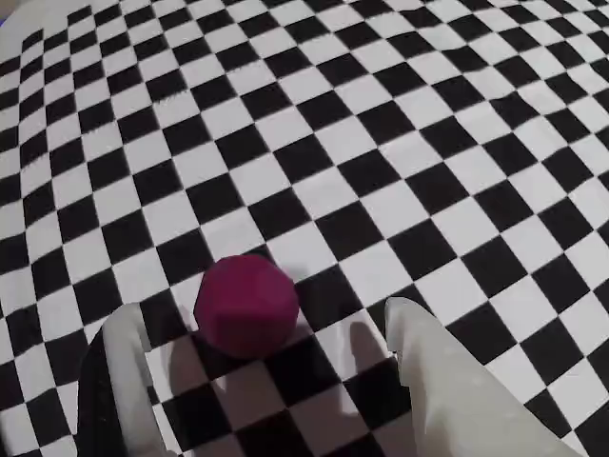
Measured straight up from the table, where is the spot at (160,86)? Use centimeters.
0.0cm.
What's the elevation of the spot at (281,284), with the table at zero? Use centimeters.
2.5cm.
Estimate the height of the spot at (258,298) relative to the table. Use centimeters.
2.8cm.
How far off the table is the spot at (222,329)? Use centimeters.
2.4cm.
